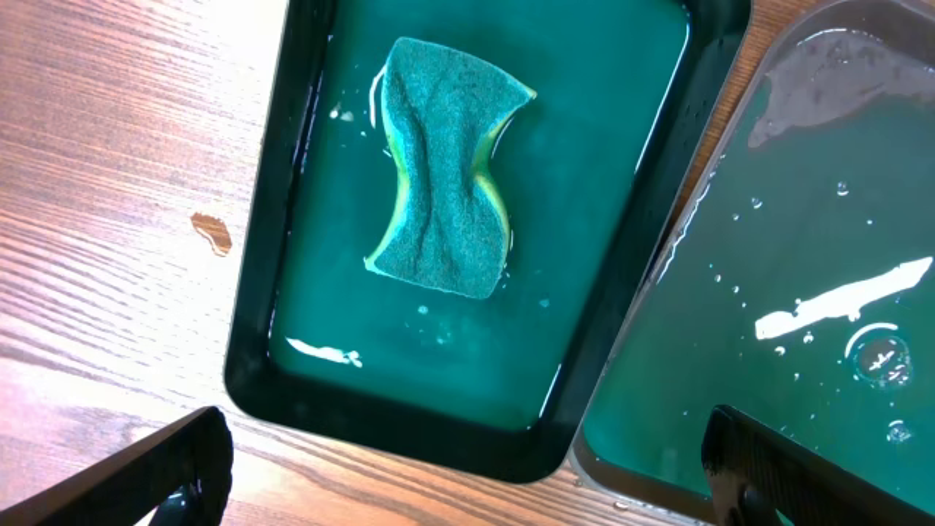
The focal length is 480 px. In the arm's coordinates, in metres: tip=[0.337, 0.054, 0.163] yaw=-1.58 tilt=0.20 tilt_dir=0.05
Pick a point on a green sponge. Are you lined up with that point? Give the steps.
Green sponge: at (453, 97)
Spot straight below the gripper: (470, 258)
Gap right in the image ≈ -0.009 m
Gap up in the image ≈ 0.075 m
Image right, in the arm's axes = (cos(yaw), sin(yaw)) = (cos(-1.58), sin(-1.58)) = (-0.009, -1.000)
Image up, in the arm's axes = (-sin(yaw), cos(yaw)) = (1.000, -0.009)
Move = gap right * image right + gap up * image up = -0.009 * (-0.009, -1.000) + 0.075 * (1.000, -0.009) = (0.075, 0.008) m
Target = tip + move = (0.337, 0.054) + (0.075, 0.008) = (0.412, 0.062) m
Distance to move = sqrt(0.075^2 + 0.008^2) = 0.075 m
Lined up (within 0.02 m)? 0.075 >= 0.02, so no
